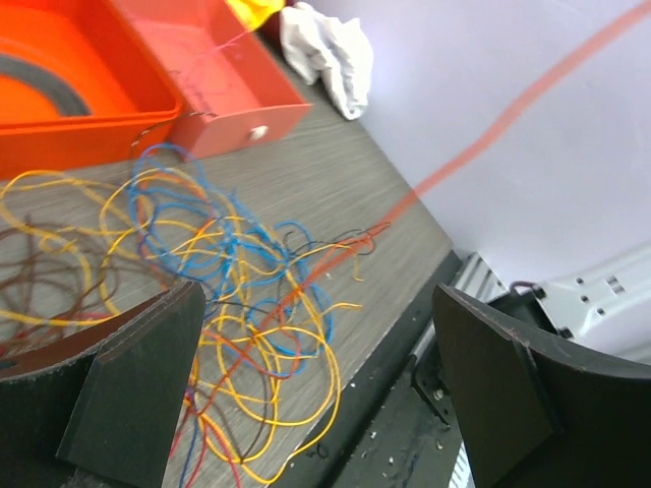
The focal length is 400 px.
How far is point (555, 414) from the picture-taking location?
7.1 cm

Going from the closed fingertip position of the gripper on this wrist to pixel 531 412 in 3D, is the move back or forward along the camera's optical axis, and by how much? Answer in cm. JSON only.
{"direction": "back", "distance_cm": 7.0}

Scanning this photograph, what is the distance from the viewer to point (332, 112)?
0.699 m

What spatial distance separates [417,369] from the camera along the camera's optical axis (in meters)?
0.462

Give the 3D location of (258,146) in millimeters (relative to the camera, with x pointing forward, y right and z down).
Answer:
(508, -86, -126)

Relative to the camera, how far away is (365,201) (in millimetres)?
611

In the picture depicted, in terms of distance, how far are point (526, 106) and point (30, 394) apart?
74.8 centimetres

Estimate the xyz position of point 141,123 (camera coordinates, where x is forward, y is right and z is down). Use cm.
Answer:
(33.0, -15.4, -10.2)

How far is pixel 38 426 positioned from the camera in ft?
0.205

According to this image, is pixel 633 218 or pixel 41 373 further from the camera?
pixel 633 218

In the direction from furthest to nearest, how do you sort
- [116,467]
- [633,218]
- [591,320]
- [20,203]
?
1. [633,218]
2. [591,320]
3. [20,203]
4. [116,467]

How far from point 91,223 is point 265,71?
1.055 feet

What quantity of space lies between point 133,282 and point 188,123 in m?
0.165

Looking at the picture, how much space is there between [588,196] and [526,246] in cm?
12.9

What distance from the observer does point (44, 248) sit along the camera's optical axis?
27.7cm

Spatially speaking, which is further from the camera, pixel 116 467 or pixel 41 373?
pixel 116 467

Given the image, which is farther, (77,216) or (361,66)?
(361,66)

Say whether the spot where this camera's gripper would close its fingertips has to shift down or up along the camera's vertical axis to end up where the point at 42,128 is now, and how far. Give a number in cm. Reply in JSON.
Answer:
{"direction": "up", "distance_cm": 9.8}

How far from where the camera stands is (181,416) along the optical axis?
0.277 meters

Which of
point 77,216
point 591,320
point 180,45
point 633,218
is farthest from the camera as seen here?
point 633,218

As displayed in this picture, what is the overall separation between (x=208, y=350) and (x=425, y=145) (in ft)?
1.936

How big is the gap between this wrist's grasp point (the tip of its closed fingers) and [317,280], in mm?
298

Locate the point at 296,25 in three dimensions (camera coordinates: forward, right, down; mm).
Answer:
(626, -47, -348)

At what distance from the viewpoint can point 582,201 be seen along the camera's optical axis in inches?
25.92

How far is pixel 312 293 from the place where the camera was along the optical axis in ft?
1.409

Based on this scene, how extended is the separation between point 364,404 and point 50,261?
0.309m

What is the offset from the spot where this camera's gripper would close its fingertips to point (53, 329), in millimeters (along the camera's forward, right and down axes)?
(105, -172, 36)
